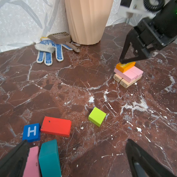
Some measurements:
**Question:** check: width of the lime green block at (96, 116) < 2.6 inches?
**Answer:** yes

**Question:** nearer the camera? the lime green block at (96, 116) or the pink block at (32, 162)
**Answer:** the pink block

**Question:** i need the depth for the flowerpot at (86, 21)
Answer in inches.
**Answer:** 14.9 inches

